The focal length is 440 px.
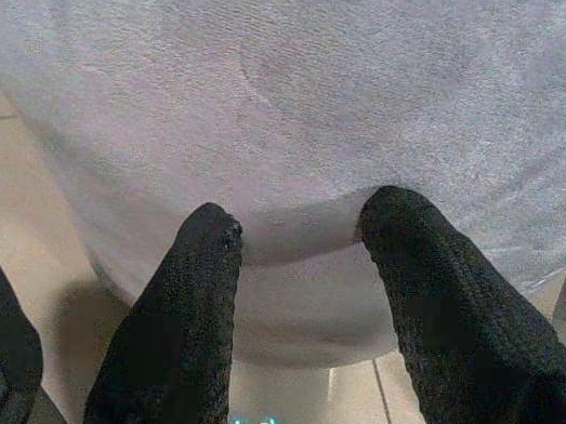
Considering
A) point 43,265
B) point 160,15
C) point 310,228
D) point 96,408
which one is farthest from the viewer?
point 43,265

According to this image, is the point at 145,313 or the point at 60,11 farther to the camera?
the point at 60,11

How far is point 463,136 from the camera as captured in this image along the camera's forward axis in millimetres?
92

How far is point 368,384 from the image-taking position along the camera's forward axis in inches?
18.55

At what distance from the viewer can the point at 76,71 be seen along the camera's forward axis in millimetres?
105

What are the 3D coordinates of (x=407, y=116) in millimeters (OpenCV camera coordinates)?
(25, -19, 89)

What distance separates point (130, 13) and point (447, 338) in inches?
3.37

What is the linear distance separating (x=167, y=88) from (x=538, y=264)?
0.124 m

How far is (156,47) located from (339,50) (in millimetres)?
39

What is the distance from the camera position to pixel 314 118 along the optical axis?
0.300ft

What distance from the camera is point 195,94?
0.095 meters

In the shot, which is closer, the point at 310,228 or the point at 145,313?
the point at 145,313

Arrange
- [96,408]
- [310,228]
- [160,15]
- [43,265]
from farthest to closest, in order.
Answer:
1. [43,265]
2. [310,228]
3. [160,15]
4. [96,408]

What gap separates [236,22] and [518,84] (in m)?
0.056

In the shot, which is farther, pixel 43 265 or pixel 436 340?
pixel 43 265

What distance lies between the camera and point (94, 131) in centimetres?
11.7

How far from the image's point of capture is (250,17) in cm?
8.0

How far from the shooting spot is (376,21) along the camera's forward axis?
0.077 meters

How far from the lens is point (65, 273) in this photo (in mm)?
447

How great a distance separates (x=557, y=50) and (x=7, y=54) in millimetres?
131

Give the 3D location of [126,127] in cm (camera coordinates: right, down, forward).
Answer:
(-4.0, -2.2, 11.0)

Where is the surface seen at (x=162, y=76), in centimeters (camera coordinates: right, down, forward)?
(-2.6, -3.0, 9.5)

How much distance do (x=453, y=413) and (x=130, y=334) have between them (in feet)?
0.163
